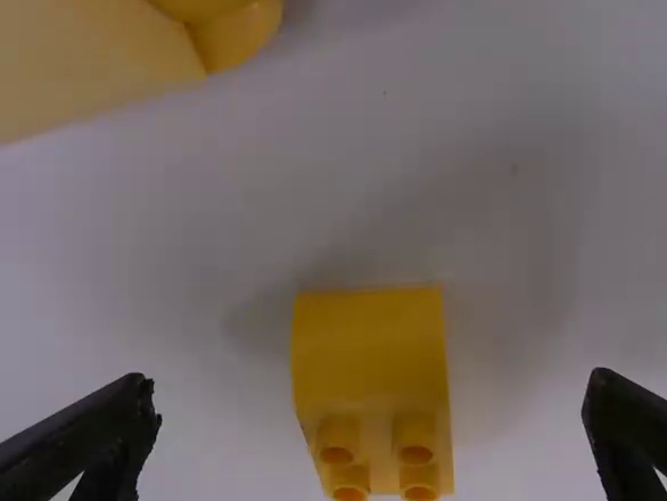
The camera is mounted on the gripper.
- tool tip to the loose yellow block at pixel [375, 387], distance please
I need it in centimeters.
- 1.2 centimeters
